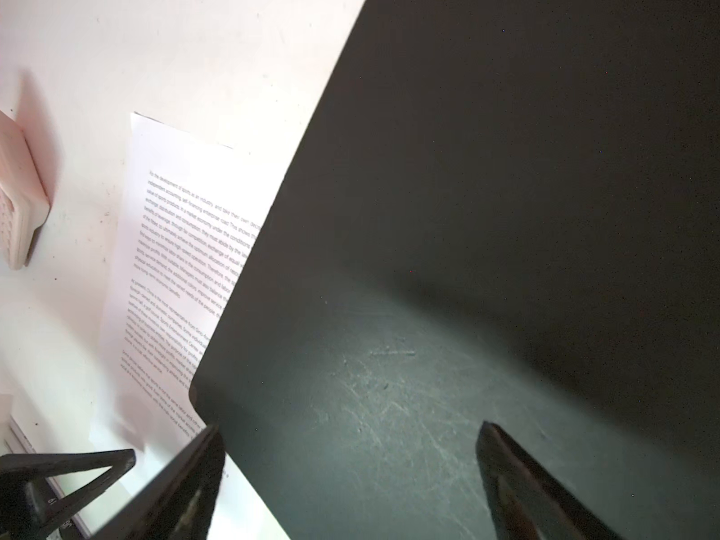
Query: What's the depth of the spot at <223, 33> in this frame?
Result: ~18.4 centimetres
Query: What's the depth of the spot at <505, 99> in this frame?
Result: ~12.2 centimetres
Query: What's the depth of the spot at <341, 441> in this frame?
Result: ~16.3 centimetres
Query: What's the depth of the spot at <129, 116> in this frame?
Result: ~23.1 centimetres
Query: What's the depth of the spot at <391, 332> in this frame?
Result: ~14.7 centimetres
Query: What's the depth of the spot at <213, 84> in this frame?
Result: ~19.0 centimetres
